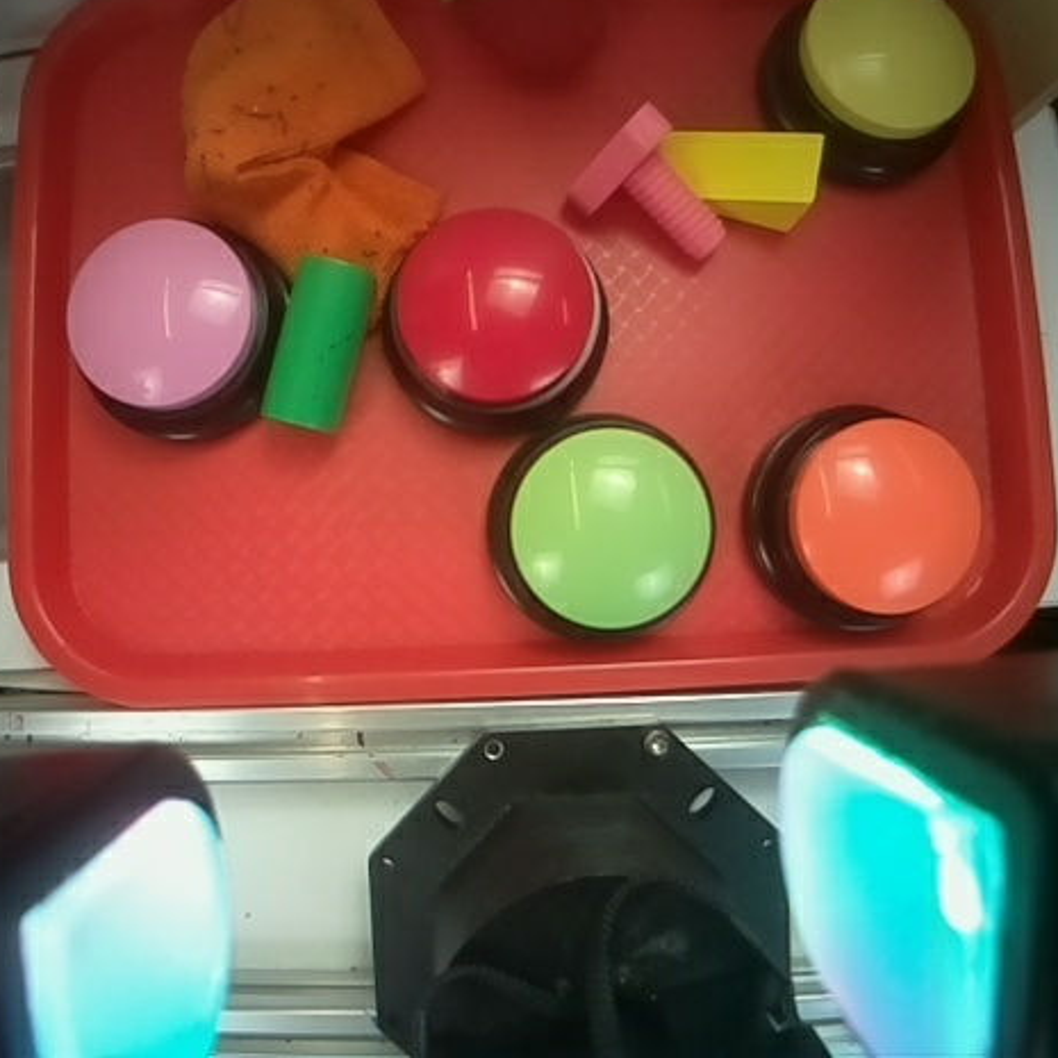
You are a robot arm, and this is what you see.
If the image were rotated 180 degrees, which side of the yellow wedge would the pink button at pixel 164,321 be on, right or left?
right
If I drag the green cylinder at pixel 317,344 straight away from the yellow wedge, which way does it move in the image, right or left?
left
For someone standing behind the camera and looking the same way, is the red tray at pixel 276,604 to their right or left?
left
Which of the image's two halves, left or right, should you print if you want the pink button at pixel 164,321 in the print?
left
